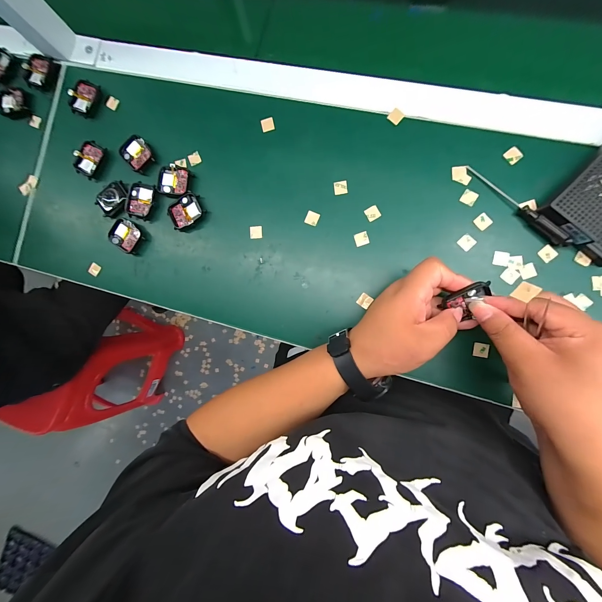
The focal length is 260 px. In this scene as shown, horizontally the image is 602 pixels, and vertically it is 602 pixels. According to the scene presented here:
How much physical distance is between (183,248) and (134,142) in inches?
6.10

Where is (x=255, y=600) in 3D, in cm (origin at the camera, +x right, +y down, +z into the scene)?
(-2.2, 14.5, 12.8)

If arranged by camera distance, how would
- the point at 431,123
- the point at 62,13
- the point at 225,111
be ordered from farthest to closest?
the point at 62,13, the point at 225,111, the point at 431,123

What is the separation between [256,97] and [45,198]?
0.34 m

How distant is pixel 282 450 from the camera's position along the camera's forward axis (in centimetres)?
21.8

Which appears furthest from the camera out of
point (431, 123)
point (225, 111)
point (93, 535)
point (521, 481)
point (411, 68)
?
point (411, 68)

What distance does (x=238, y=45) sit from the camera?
30.28 inches

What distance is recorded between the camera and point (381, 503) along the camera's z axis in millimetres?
180

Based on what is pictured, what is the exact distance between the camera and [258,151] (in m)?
0.34

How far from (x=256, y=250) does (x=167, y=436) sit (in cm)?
23.9

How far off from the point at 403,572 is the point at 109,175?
50.5 centimetres

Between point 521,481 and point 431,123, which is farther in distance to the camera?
point 431,123

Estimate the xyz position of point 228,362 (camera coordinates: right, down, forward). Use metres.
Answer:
(-0.298, 0.253, 1.083)

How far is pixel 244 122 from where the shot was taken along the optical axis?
1.120 feet

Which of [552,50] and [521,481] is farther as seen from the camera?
[552,50]

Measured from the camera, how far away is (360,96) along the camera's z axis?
1.047 feet

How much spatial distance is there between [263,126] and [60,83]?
1.023 ft

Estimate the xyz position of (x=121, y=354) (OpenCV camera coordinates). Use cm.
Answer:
(-56.1, 16.7, 82.1)

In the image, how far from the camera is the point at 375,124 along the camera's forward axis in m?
0.32

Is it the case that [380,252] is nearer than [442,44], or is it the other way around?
[380,252]

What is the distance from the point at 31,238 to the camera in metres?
0.38

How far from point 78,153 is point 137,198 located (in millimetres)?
104

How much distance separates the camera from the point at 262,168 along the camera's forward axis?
1.112 feet
